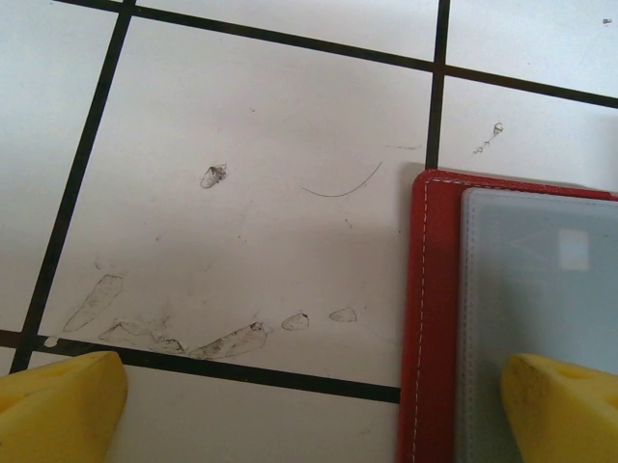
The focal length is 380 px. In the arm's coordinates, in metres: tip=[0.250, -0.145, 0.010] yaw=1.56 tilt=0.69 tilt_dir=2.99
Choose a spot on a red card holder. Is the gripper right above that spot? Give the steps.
Red card holder: at (426, 439)
Where the gripper would land: (310, 369)
Error right in the picture ≈ 0.029 m
Error up in the picture ≈ -0.018 m
Picture right, in the arm's axes = (cos(yaw), sin(yaw)) = (cos(1.56), sin(1.56)) = (0.011, 1.000)
Picture up, in the arm's axes = (-sin(yaw), cos(yaw)) = (-1.000, 0.011)
Move = error right * picture right + error up * picture up = 0.029 * (0.011, 1.000) + (-0.018) * (-1.000, 0.011) = (0.018, 0.029) m
New position = tip + move = (0.250, -0.145) + (0.018, 0.029) = (0.268, -0.116) m
Length of the move = sqrt(0.018^2 + 0.029^2) = 0.034 m
Lined up (within 0.02 m)? 0.034 >= 0.02, so no
